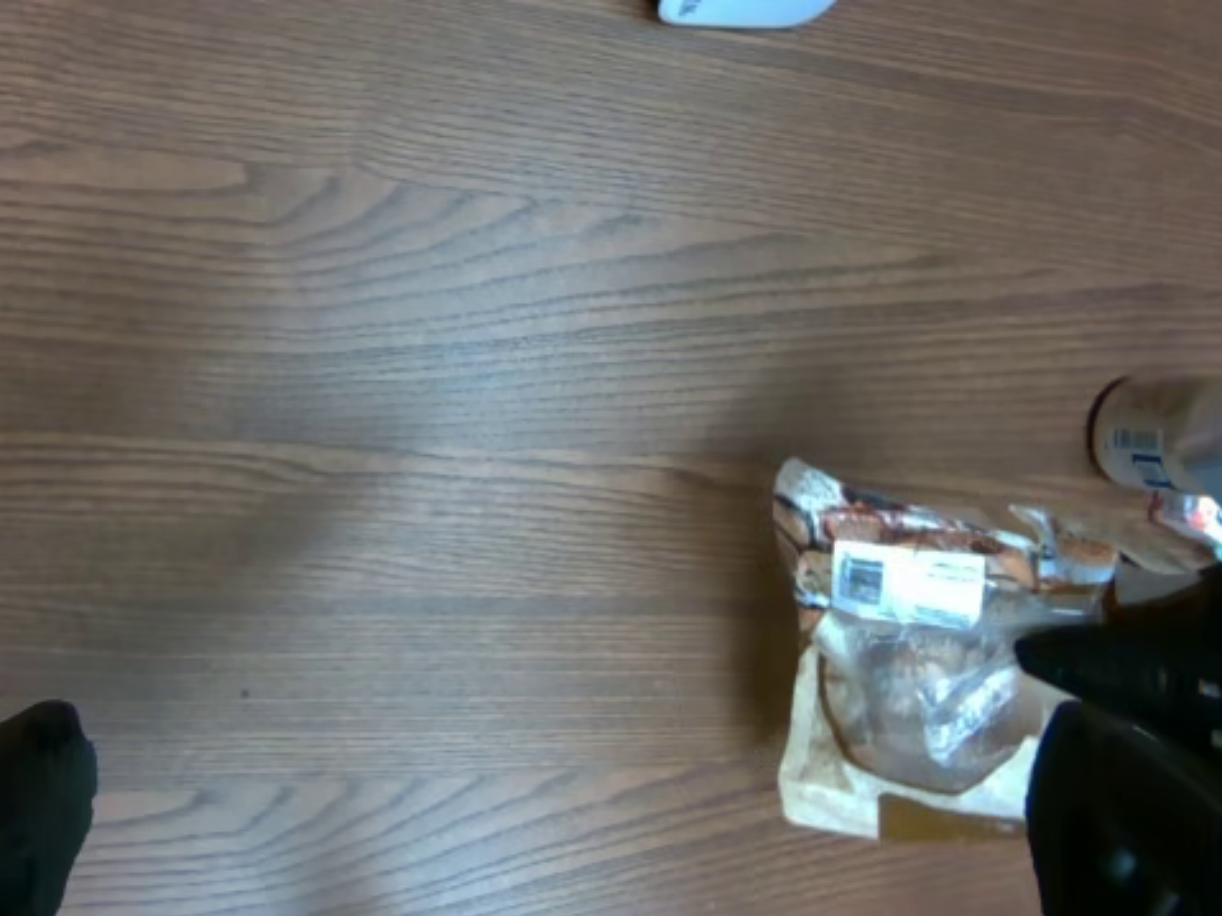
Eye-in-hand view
Q1. How broad is the white barcode label located at column 899, row 585?
A1. Approximately 2.8 centimeters.

Q2. What's the z-distance of the white barcode label located at column 899, row 585 from the camera?
A2. Approximately 31.6 centimeters.

Q3. What is the longest measurement of the white barcode label located at column 899, row 585?
A3. Approximately 5.4 centimeters.

